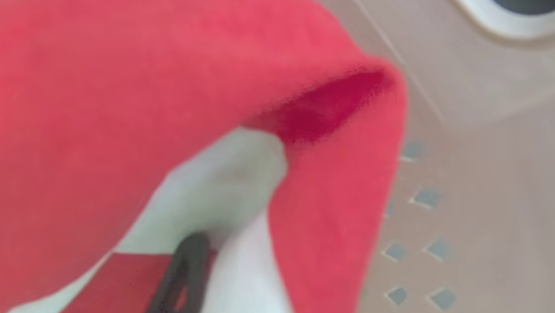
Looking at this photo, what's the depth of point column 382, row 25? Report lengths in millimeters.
108 millimeters

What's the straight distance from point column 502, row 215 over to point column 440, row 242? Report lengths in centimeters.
1.6 centimeters

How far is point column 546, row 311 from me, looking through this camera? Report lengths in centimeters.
9.2 centimeters

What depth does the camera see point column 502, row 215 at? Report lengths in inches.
4.0 inches

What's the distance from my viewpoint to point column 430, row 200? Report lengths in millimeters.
115 millimeters

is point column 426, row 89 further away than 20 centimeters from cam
no

